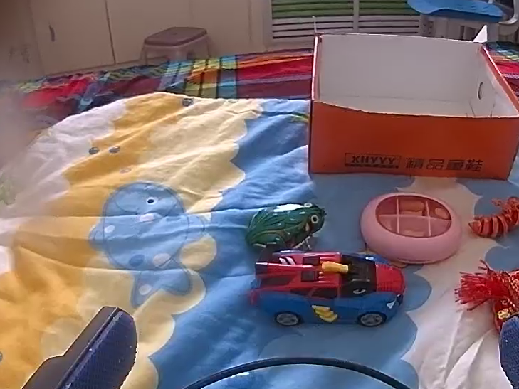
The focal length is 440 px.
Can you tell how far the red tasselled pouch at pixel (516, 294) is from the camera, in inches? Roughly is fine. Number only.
12
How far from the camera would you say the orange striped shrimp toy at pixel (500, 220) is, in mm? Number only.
381
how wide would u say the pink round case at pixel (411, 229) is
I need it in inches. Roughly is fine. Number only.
4
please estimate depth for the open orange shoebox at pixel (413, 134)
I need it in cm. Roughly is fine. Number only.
42
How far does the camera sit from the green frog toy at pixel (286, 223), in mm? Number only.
371
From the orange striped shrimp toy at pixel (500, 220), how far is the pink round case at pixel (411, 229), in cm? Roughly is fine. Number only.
9
